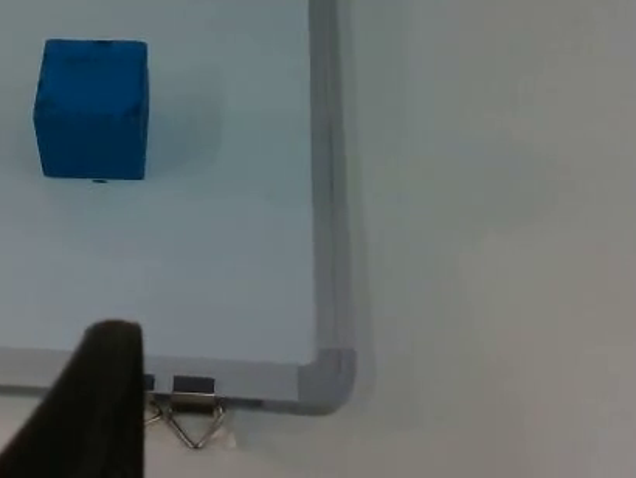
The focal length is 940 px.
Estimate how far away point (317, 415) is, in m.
0.39
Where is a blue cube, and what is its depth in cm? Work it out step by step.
Position in the image: (95, 110)
Edges: (89, 179), (92, 41)
Size in the image = √((92 - 89)² + (179 - 41)²) = 138 px
Physical size ≈ 6.8 cm
Distance = focal length · physical size / size in the image = 940 · 6.8 / 138 = 46.3 cm
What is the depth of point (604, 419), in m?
0.39
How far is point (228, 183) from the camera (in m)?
0.46
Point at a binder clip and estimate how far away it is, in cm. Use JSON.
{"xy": [194, 405], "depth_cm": 39.8}
